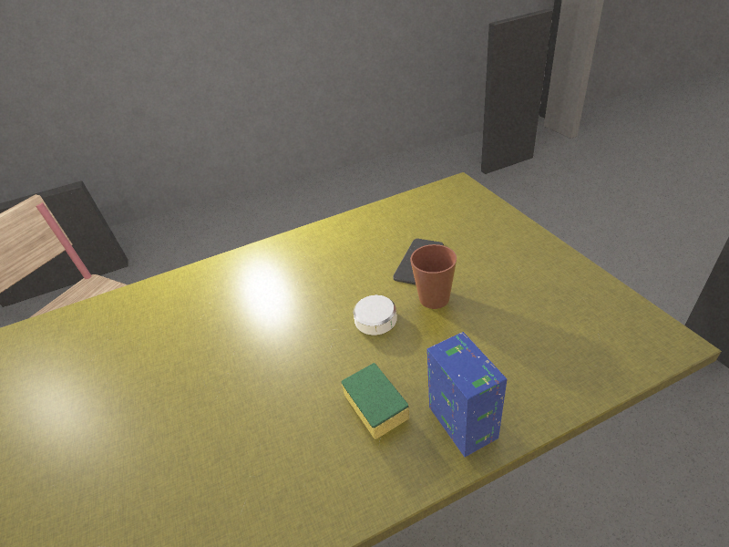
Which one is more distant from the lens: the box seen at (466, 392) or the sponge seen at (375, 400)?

The sponge

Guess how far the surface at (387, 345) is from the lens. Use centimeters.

85.7 cm

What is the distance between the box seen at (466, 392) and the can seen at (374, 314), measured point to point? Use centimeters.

31.8 cm

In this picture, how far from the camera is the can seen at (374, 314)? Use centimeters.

87.3 cm

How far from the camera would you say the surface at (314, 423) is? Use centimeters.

74.7 cm

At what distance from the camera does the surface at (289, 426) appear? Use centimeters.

74.9 cm

